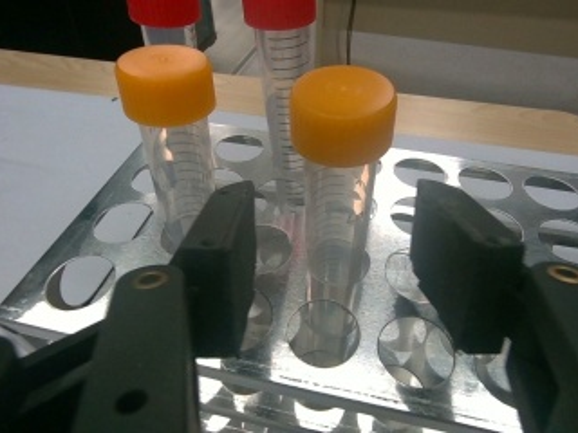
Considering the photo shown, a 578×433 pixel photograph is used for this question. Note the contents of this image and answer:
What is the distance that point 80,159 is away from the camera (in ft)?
0.904

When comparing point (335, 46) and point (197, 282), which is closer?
point (197, 282)

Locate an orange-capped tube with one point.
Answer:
(342, 103)

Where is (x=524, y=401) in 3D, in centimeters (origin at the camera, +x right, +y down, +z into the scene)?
(4.1, 3.2, 6.6)

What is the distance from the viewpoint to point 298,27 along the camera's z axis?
111mm

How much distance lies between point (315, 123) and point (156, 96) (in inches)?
1.41

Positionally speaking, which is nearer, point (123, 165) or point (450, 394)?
point (450, 394)

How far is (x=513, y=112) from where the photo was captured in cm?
34.8

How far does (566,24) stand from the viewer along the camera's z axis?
1.163 metres

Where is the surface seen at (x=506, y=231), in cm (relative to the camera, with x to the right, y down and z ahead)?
(4.0, 0.3, 7.0)

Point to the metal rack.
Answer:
(557, 217)

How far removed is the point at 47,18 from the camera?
47.98 inches

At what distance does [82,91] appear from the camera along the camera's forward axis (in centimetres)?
38.7

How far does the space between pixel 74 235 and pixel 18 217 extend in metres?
0.145

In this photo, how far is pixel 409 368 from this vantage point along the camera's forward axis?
9.2 centimetres

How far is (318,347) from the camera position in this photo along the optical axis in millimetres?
97

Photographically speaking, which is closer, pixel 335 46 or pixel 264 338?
pixel 264 338

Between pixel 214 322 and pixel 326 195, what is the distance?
3.5 centimetres

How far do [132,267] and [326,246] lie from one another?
5.4 centimetres
